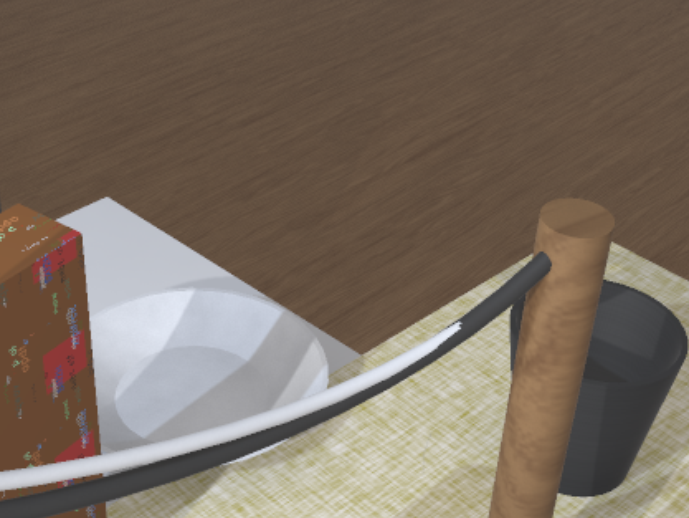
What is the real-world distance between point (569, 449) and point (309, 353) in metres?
0.15

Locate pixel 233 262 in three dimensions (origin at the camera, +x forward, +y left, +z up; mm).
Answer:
(2294, 214, -6)

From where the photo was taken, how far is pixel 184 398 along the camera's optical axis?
25.36 inches

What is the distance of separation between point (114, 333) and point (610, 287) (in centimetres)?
27.3

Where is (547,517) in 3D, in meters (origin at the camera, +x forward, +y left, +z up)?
(0.445, -0.075, -0.095)

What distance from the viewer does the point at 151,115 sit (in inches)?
108.84

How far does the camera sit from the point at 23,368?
1.516 feet

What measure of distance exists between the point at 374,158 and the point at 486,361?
1981 millimetres

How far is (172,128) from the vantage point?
2.72 meters

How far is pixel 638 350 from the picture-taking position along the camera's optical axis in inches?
24.23

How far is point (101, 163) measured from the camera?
2.58 meters

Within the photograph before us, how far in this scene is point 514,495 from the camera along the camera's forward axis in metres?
0.44

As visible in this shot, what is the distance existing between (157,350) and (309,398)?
0.34 meters

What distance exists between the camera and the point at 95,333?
66.3 centimetres
